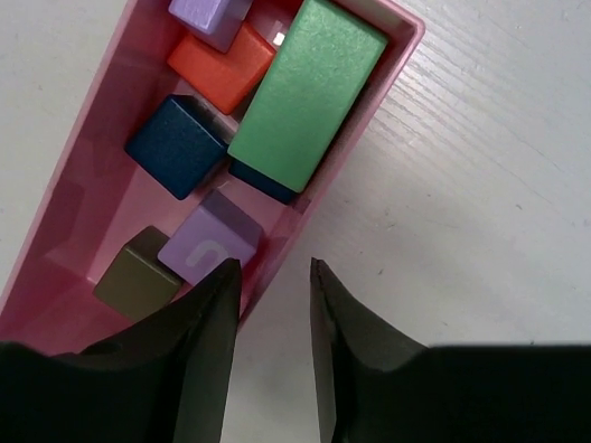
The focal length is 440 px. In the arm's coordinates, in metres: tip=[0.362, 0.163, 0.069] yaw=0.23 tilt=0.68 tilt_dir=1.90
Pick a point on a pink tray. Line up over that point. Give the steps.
Pink tray: pixel (47, 226)
Spot straight below the gripper: (282, 249)
Gap right in the picture: about -0.078 m
Gap up in the picture: about 0.014 m
Picture right, in the arm's axes = (cos(yaw), sin(yaw)) = (cos(0.23), sin(0.23)) = (0.974, 0.228)
Picture up, in the arm's axes = (-sin(yaw), cos(yaw)) = (-0.228, 0.974)
Move = gap right * picture right + gap up * picture up = -0.078 * (0.974, 0.228) + 0.014 * (-0.228, 0.974) = (-0.079, -0.004) m
Goal = tip + move = (0.362, 0.163) + (-0.079, -0.004) = (0.283, 0.159) m
Length of the move = sqrt((-0.079)^2 + (-0.004)^2) = 0.079 m
Already lined up (within 0.02 m)? 0.079 >= 0.02, so no
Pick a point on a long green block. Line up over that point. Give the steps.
Long green block: pixel (306, 86)
Spot straight below the gripper: (282, 249)
Gap right in the picture: about 0.009 m
Gap up in the picture: about 0.062 m
Picture right, in the arm's axes = (cos(yaw), sin(yaw)) = (cos(0.23), sin(0.23)) = (0.974, 0.228)
Picture up, in the arm's axes = (-sin(yaw), cos(yaw)) = (-0.228, 0.974)
Move = gap right * picture right + gap up * picture up = 0.009 * (0.974, 0.228) + 0.062 * (-0.228, 0.974) = (-0.005, 0.062) m
Goal = tip + move = (0.362, 0.163) + (-0.005, 0.062) = (0.357, 0.225) m
Length of the move = sqrt((-0.005)^2 + 0.062^2) = 0.062 m
Already lined up (within 0.02 m)? 0.062 >= 0.02, so no
